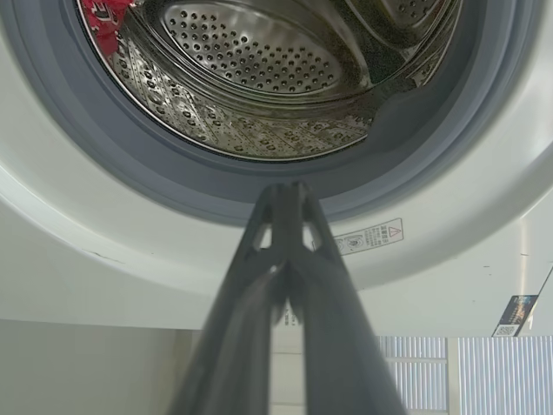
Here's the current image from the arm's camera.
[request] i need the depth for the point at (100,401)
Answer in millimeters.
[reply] 1081 mm.
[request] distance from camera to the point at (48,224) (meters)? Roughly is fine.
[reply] 0.37 m.
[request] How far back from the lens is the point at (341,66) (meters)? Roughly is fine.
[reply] 0.68 m.
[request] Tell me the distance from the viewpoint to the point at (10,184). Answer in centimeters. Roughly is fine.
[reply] 36 cm.
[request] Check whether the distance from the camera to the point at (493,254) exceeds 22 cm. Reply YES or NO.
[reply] YES.
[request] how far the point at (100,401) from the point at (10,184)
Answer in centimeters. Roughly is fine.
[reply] 89 cm.
